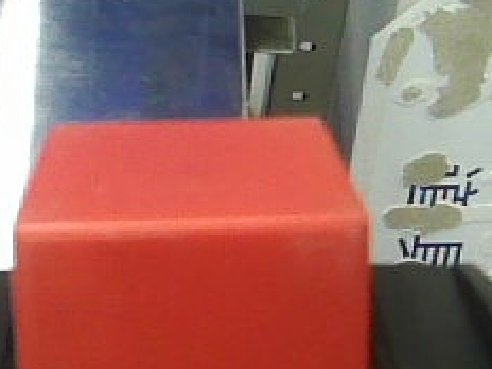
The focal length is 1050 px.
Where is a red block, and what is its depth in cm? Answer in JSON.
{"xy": [194, 278], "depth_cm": 9.5}
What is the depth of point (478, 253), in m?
1.006
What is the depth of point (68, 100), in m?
0.442
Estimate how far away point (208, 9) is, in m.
0.505
